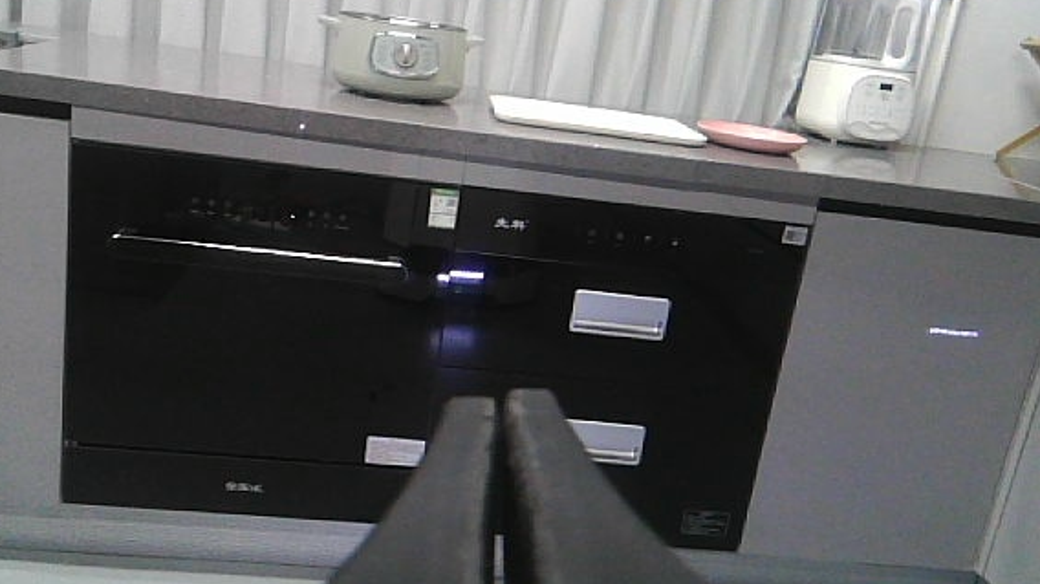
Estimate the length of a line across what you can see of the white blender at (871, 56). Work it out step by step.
Real span ≈ 22.1 cm
Endpoints: (813, 48), (918, 64)
Span in the image = sqrt((918 - 813)^2 + (64 - 48)^2) = 106 px
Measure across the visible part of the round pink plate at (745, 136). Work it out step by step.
Real span ≈ 17.3 cm
Endpoints: (702, 130), (802, 146)
Span in the image = sqrt((802 - 702)^2 + (146 - 130)^2) = 101 px
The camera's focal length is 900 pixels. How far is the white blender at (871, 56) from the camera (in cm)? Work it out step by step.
Depth = focal length * real span / span in the image = 900 * 22.1 / 106 = 187.6 cm
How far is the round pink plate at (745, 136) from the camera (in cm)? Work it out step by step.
Depth = focal length * real span / span in the image = 900 * 17.3 / 101 = 154.2 cm
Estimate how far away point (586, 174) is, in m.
1.45
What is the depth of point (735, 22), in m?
2.05
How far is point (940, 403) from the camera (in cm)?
161.5
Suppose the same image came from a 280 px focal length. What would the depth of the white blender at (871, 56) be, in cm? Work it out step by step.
Depth = focal length * real span / span in the image = 280 * 22.1 / 106 = 58.4 cm
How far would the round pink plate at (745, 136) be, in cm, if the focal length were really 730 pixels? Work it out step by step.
Depth = focal length * real span / span in the image = 730 * 17.3 / 101 = 125.0 cm
